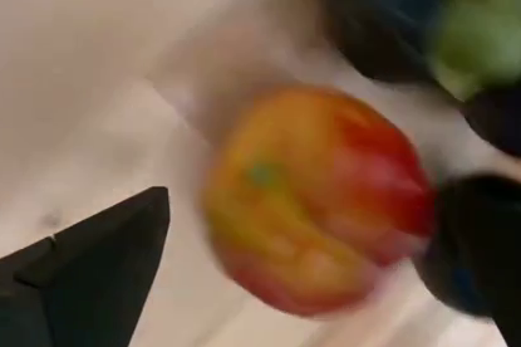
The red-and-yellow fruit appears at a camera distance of 3.9 inches.
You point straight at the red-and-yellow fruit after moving 0.1 inches to the left and 0.2 inches up.
